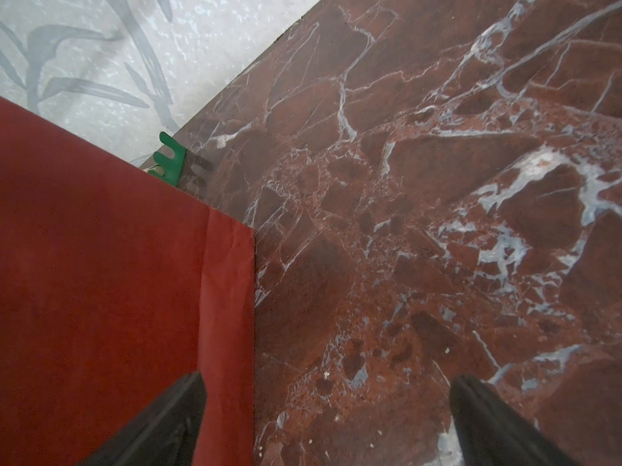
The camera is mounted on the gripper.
1. Pixel column 597, row 175 is how far from the camera?
A) 0.069 metres B) 0.138 metres C) 0.035 metres
B) 0.138 metres
2. Is pixel column 18, row 171 further back in the scene than pixel column 441, row 177?
A) No B) Yes
A) No
3. i need the depth for pixel column 526, row 372
A) 0.130 metres B) 0.039 metres C) 0.071 metres
A) 0.130 metres
4. does pixel column 177, row 196 exceed 0.09 metres in distance from the camera
A) No B) Yes
B) Yes
5. does pixel column 447, row 83 sit further than 0.4 metres away from the lens
A) No B) Yes
A) No
